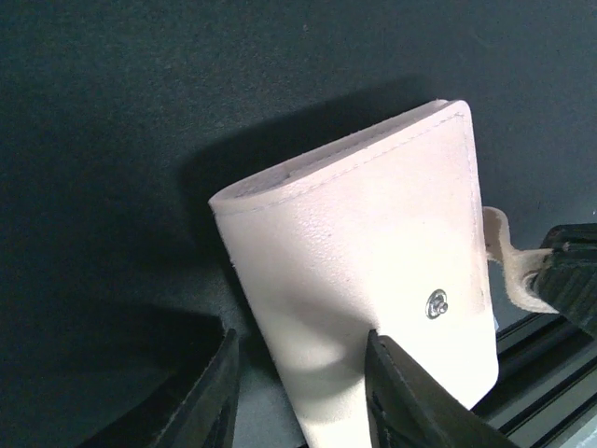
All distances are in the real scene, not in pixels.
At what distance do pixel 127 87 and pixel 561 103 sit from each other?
0.159 meters

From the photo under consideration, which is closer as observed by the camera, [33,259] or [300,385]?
[33,259]

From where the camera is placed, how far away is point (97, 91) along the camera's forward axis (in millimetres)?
71

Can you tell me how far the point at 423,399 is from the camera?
62 mm

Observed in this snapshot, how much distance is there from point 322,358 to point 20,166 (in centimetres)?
7.7

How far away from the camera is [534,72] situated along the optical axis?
0.437 ft

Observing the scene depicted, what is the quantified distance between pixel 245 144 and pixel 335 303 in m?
0.044

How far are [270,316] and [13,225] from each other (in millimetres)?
56

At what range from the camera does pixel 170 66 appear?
77 mm

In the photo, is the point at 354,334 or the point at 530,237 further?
the point at 530,237

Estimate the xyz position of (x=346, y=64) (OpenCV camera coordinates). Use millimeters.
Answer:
(13, -43, 96)

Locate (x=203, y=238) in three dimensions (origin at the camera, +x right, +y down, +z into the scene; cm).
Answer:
(-2.3, 0.3, 8.8)

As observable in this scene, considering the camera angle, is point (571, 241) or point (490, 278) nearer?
point (571, 241)

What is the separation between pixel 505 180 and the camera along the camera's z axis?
0.456 feet

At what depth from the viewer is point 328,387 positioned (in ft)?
0.313

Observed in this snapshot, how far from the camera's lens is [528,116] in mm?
137

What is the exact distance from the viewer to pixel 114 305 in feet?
0.269
